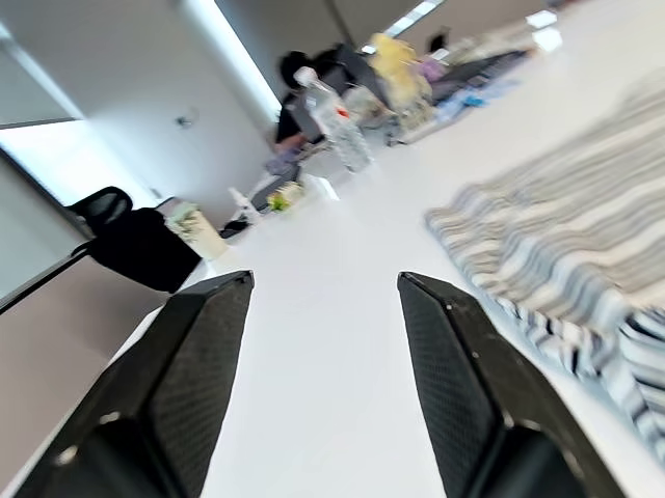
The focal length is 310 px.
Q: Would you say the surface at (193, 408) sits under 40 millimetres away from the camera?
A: No.
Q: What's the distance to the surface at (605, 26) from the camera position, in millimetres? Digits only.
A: 529
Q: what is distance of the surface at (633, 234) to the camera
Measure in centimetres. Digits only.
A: 19.8
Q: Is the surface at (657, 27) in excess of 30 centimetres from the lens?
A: Yes.
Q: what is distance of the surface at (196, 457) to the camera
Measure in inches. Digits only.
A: 2.6
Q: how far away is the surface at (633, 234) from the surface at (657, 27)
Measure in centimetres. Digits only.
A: 47.0
